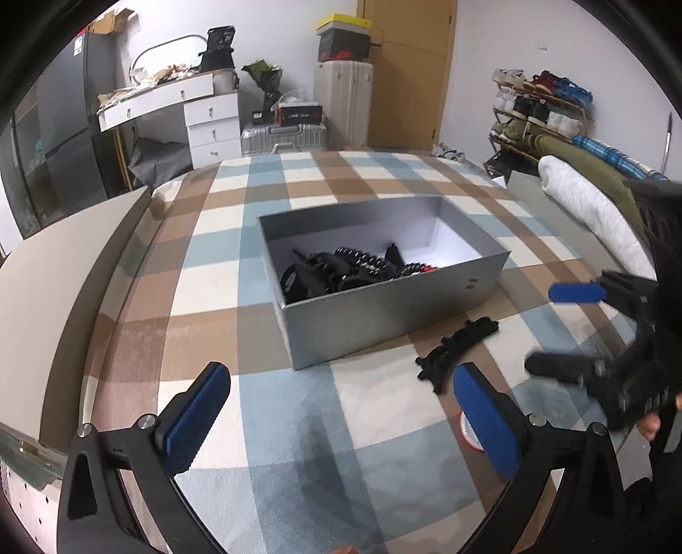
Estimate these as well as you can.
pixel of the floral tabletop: no floral tabletop in view
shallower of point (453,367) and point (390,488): point (390,488)
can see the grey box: yes
